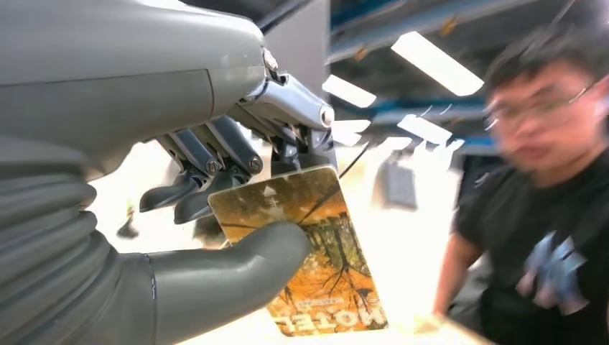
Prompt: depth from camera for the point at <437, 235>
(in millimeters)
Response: 509 millimeters

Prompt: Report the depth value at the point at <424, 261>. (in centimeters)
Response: 49.8 centimeters

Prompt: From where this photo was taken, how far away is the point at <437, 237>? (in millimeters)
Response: 510 millimeters

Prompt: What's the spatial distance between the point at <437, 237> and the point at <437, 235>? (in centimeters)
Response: 0.4 centimeters

